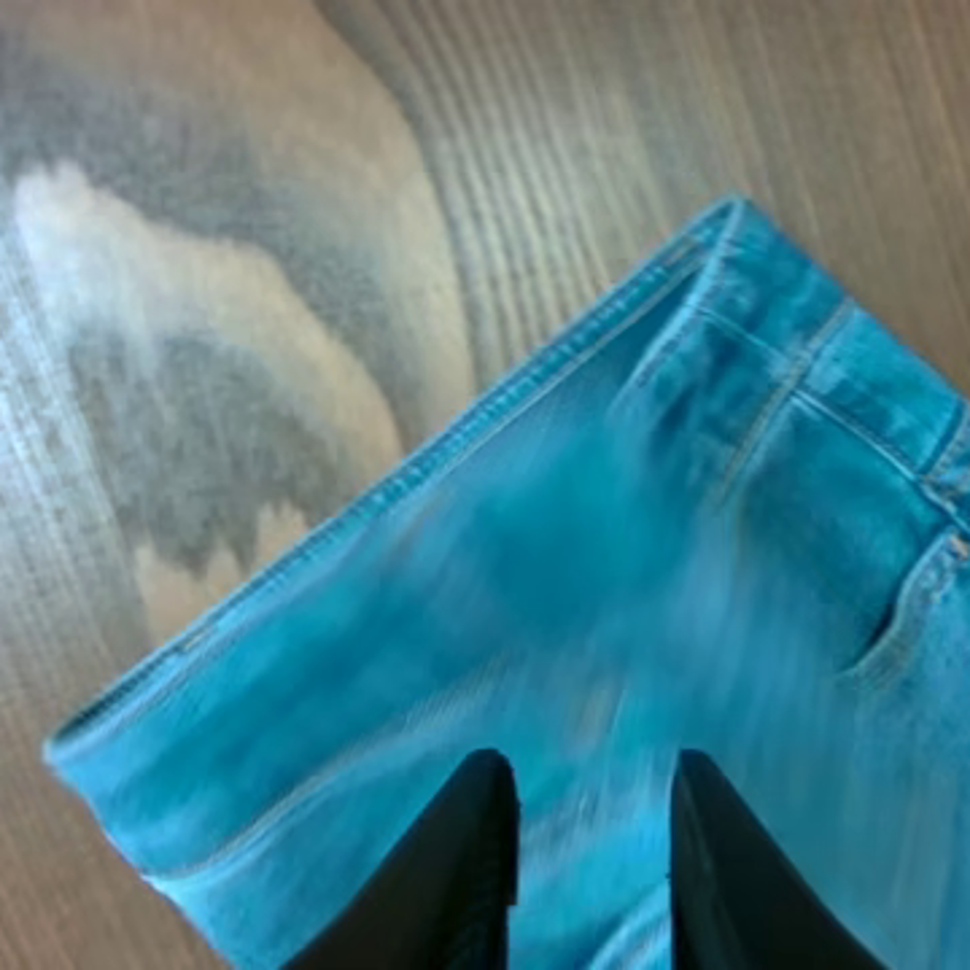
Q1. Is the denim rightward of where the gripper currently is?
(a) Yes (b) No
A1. (a)

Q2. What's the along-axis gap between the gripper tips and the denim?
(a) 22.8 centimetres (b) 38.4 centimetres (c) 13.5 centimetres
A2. (c)

